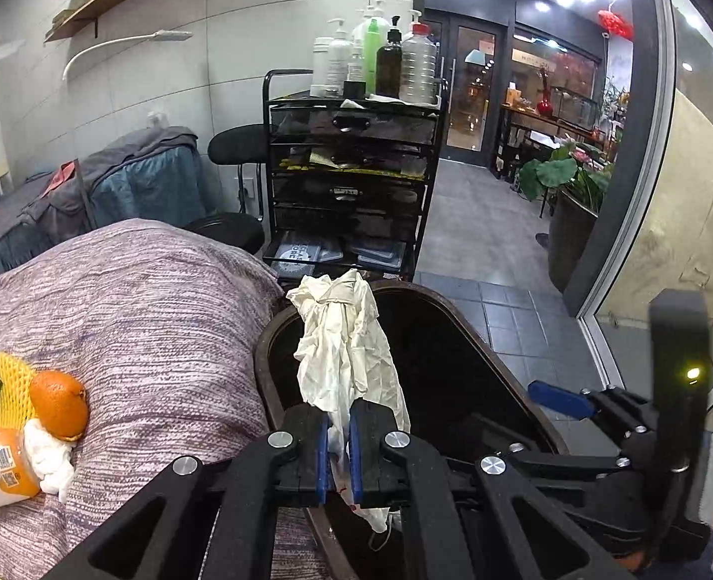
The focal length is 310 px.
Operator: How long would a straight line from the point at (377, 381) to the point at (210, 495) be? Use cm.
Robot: around 7.8 cm
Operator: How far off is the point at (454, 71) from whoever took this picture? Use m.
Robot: around 3.075 m
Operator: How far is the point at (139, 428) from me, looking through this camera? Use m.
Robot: around 0.133 m
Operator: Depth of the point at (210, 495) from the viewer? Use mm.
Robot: around 57 mm
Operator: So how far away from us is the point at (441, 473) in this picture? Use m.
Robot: around 0.063 m
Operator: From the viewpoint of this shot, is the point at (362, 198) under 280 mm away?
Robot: no
